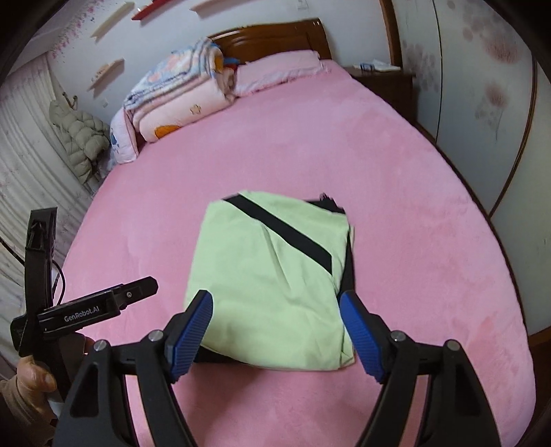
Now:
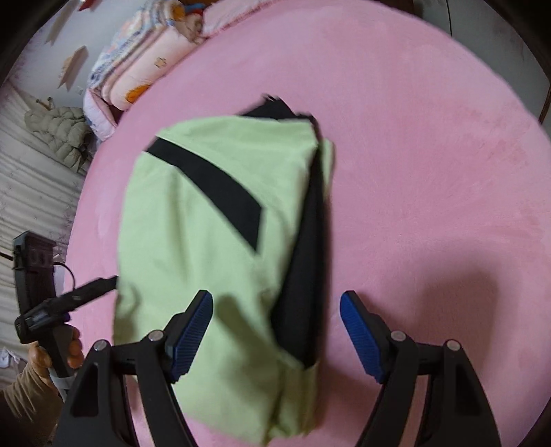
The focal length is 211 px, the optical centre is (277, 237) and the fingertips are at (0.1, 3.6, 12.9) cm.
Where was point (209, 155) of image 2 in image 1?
[290, 222]
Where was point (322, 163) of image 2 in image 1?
[350, 237]
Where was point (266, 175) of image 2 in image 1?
[328, 241]
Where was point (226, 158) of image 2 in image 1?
[301, 227]
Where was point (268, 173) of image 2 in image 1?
[329, 240]
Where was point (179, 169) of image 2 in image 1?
[264, 224]
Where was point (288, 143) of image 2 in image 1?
[336, 225]
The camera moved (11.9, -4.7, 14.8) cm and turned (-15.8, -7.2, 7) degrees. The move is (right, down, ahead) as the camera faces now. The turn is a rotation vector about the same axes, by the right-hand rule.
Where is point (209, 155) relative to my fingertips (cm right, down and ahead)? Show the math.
Same point in image 1: (290, 222)
Lens distortion: small
With the camera's turn undone = (290, 222) rotated by (15.8, 7.2, -7) degrees = (313, 157)
Disparity in x = 313 - 209 = 104 px
Pixels from centre = 313 - 277 = 36 px
Depth = (focal length × move right - pixels from centre × move ahead) / disparity = (211 × 11.9 - 36 × 14.8) / 104 = (2510.9 - 532.8) / 104 = 1978.1 / 104 = 19.0 cm
Right of the camera ≈ -6.7 cm
Down from the camera ≈ -8.2 cm
From the fingertips = (right, down, depth) - fingertips = (-6.7, -8.2, 19.0) - (0.1, 3.6, 12.9) = (-6.8, -11.8, 6.1) cm
Between the fingers? no
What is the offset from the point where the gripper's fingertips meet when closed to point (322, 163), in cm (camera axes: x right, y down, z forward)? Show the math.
Same point in image 1: (350, 237)
Lens distortion: too large to triangulate
Depth by eye ≈ 16.1 cm
Right of the camera ≈ 3.7 cm
Down from the camera ≈ -6.1 cm
From the fingertips = (right, down, depth) - fingertips = (3.7, -6.1, 16.1) - (0.1, 3.6, 12.9) = (3.6, -9.7, 3.2) cm
Between the fingers? no
